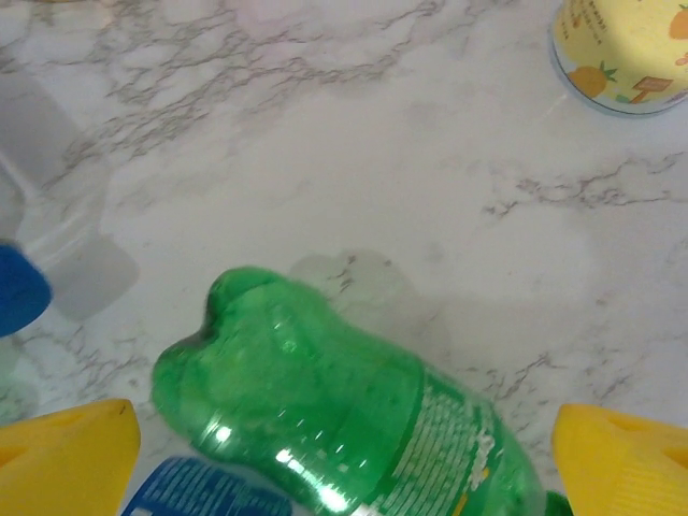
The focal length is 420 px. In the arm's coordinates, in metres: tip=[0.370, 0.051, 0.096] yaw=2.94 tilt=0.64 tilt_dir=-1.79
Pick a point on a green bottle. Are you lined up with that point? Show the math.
Green bottle: pixel (281, 389)
Where the gripper would land if lowered straight down: (345, 409)
Offset right in the picture ≈ -0.018 m
Offset up in the picture ≈ 0.005 m
Picture right, in the arm's axes = (cos(yaw), sin(yaw)) = (cos(2.94), sin(2.94)) = (-0.980, 0.200)
Picture up, in the arm's axes = (-sin(yaw), cos(yaw)) = (-0.200, -0.980)
Move = offset right · picture right + offset up · picture up = -0.018 · (-0.980, 0.200) + 0.005 · (-0.200, -0.980) = (0.017, -0.009) m
Target = tip + move = (0.370, 0.051) + (0.017, -0.009) = (0.387, 0.042) m
Length of the move = √(0.017² + (-0.009)²) = 0.019 m
Lined up (within 0.02 m)? 0.019 < 0.02, so yes
